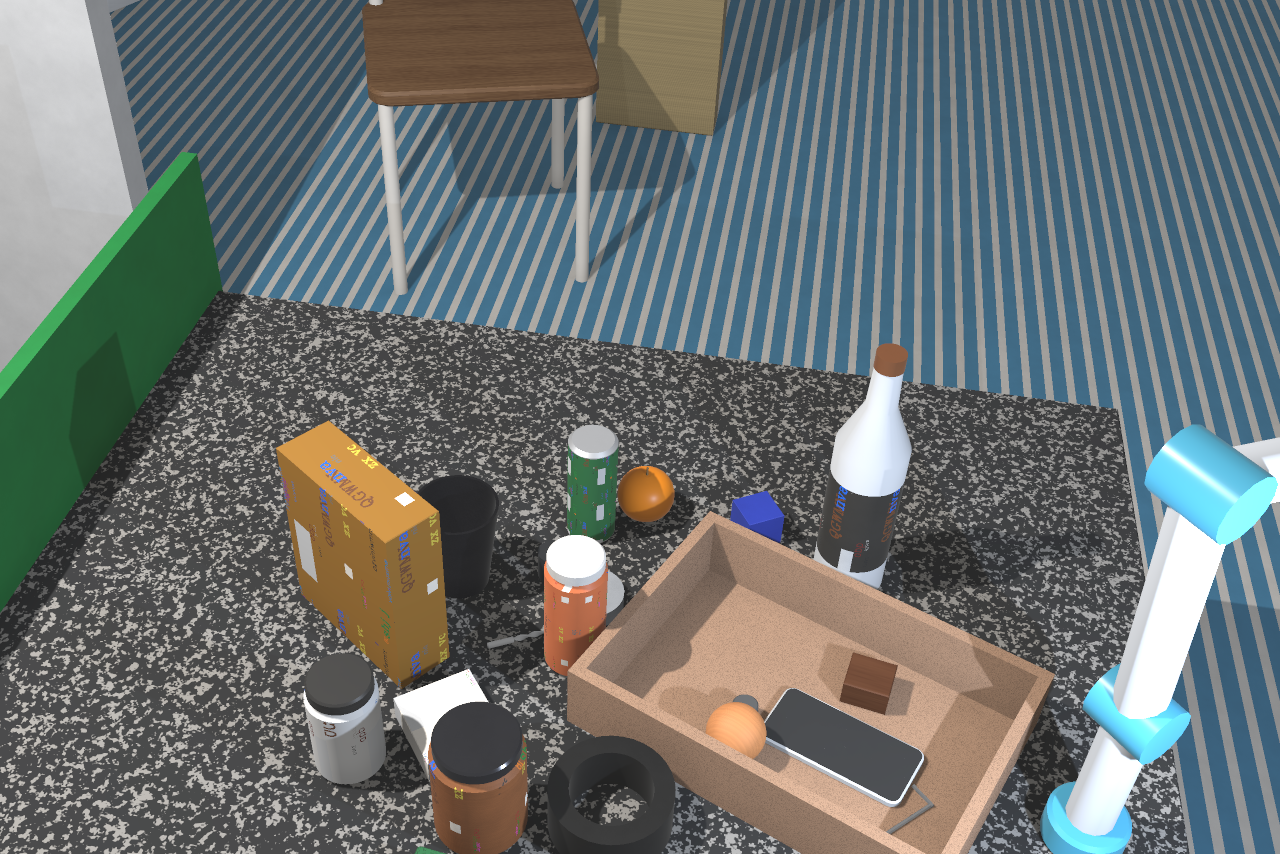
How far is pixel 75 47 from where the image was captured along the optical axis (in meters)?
2.103

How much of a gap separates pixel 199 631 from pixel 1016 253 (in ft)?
7.241

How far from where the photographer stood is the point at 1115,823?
123.7cm

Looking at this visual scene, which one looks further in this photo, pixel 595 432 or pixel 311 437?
pixel 595 432

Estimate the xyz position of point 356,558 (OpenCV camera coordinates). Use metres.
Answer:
(-0.263, 0.122, 1.289)

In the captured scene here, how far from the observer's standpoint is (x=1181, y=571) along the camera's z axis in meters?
0.985

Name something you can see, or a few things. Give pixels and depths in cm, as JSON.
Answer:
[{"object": "cup", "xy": [464, 514], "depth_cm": 146.0}, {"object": "phone", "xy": [843, 747], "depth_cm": 131.5}]

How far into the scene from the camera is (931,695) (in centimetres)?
137.7

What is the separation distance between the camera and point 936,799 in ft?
4.217

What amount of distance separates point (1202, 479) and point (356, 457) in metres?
0.746

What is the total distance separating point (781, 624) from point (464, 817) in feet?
1.360

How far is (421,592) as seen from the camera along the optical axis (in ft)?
4.265

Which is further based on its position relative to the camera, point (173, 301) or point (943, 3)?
point (943, 3)

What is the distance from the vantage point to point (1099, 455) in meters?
1.667

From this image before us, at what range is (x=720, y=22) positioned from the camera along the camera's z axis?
10.626ft

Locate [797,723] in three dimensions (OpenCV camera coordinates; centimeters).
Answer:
(15.1, 28.5, 133.4)

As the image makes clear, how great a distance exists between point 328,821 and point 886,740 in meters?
0.523
